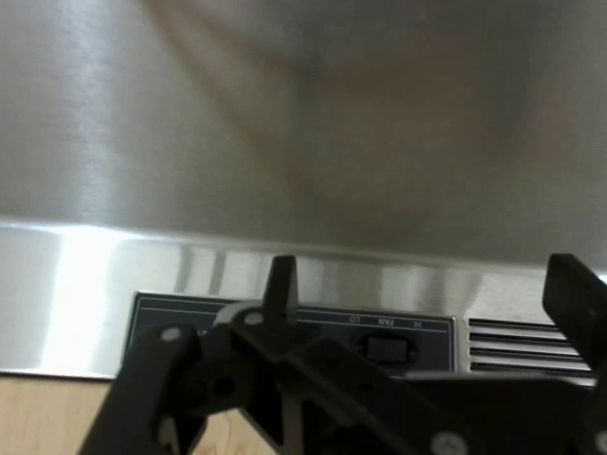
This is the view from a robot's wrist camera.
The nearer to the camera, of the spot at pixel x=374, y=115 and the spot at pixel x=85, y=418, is the spot at pixel x=374, y=115.
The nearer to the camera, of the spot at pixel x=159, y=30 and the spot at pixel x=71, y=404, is the spot at pixel x=159, y=30.
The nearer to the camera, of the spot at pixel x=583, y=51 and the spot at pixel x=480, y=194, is the spot at pixel x=583, y=51.
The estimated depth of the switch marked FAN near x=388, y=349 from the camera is 20.0 cm.
